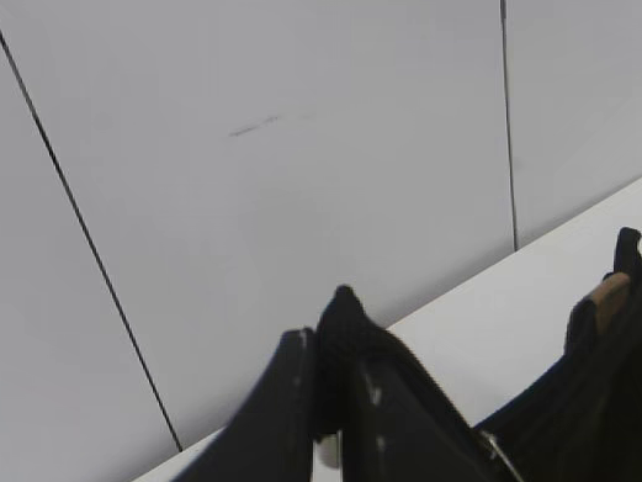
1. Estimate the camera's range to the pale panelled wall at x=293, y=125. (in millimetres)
495 millimeters
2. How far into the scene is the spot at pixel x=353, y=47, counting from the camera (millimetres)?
496 millimeters
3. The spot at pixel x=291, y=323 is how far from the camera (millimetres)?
572 millimeters
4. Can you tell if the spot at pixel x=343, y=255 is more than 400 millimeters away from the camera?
Yes
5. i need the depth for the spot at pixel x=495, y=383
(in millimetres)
517 millimeters
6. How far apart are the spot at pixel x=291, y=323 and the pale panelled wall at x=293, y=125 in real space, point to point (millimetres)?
190 millimeters
